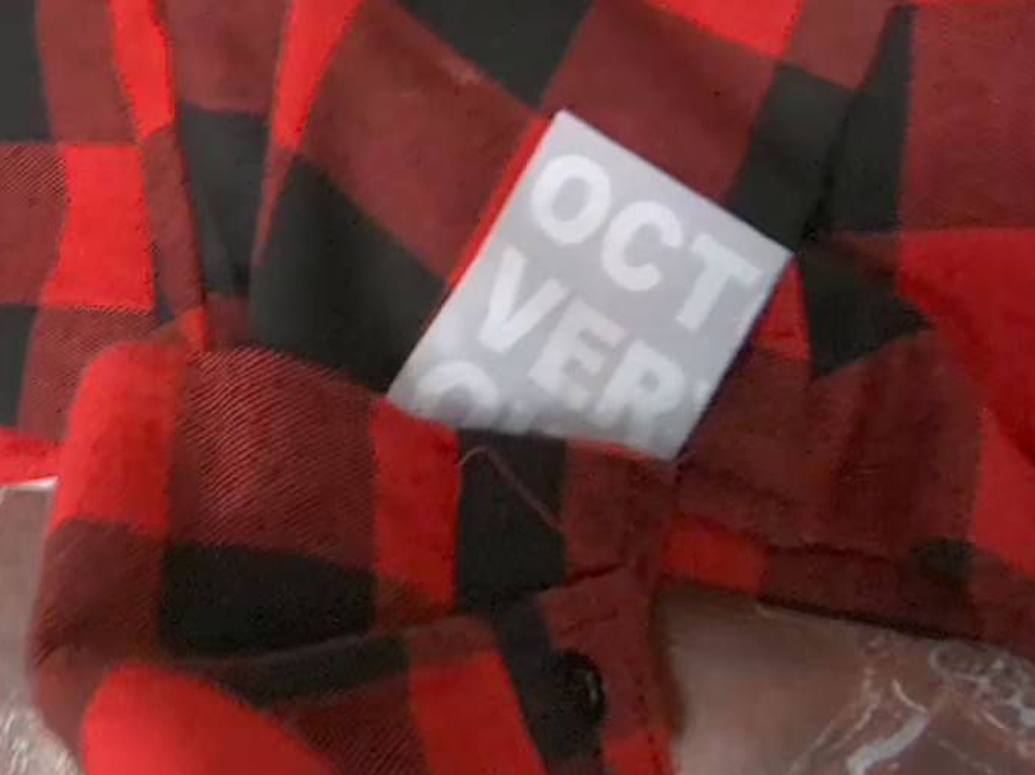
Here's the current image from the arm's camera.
| the grey label depth | 8 inches |
| grip width for the grey label | 2 inches |
